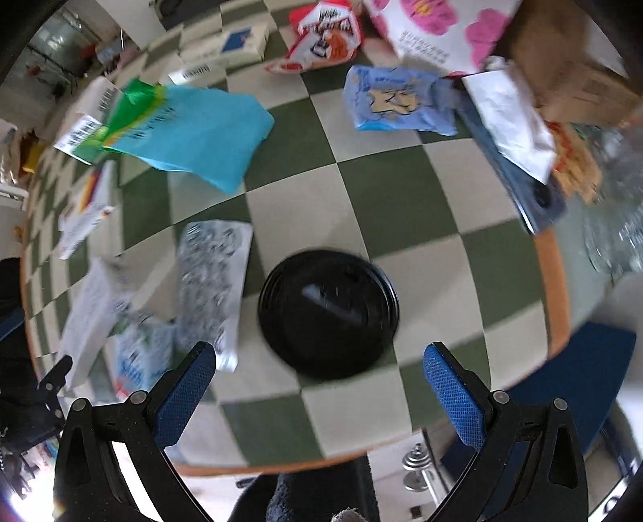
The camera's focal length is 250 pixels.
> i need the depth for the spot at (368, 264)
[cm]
16.2
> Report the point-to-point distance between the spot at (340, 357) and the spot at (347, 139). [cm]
16.5
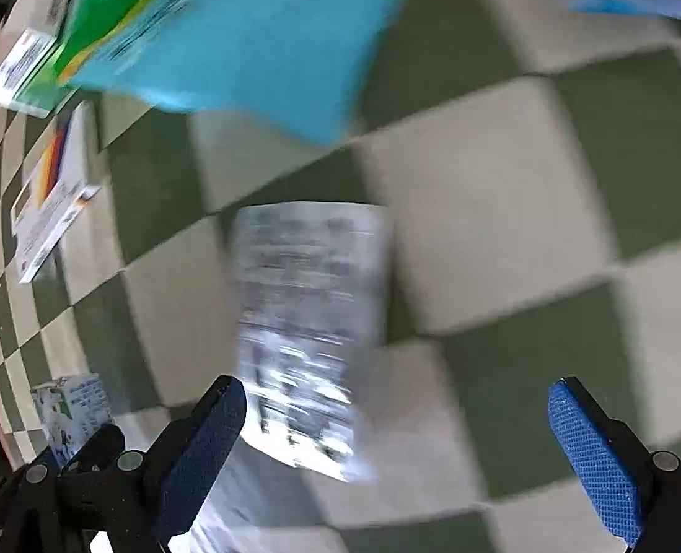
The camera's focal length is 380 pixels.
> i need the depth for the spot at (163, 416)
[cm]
17.8
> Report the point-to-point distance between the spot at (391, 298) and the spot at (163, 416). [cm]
13.9
